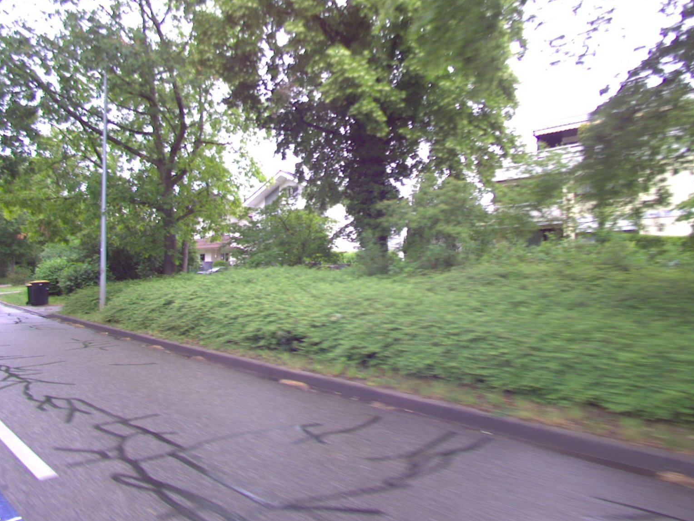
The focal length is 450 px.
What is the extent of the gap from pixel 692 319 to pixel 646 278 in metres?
3.10

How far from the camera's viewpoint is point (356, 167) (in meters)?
16.9

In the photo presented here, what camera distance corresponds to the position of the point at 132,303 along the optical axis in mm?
12058

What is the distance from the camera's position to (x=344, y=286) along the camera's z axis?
10.3 meters

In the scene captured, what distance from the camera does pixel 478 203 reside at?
13198mm

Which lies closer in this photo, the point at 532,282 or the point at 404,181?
the point at 532,282

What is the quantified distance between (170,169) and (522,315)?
44.3ft

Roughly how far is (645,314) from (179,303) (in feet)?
28.2

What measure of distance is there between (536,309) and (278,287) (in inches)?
217

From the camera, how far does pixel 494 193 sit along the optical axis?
1304cm

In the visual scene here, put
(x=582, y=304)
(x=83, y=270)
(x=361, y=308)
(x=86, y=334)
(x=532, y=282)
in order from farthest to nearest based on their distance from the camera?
1. (x=83, y=270)
2. (x=86, y=334)
3. (x=532, y=282)
4. (x=361, y=308)
5. (x=582, y=304)

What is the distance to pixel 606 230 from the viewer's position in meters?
12.4

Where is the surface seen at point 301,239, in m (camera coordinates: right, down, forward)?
(-1.91, -0.87, 18.98)

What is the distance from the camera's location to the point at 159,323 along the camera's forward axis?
1047cm

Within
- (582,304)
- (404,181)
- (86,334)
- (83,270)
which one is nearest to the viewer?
(582,304)

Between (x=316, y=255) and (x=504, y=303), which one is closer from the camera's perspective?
(x=504, y=303)

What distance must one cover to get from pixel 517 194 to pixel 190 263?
20791 millimetres

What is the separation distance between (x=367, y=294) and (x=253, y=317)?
2183mm

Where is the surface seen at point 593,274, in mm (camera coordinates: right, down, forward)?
(4812, 267, 9029)

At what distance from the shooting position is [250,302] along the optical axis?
9.09 meters

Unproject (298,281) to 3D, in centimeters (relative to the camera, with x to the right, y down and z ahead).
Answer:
(-118, 50, 1090)

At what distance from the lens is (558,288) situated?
8.21 m

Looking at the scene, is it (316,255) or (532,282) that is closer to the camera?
(532,282)
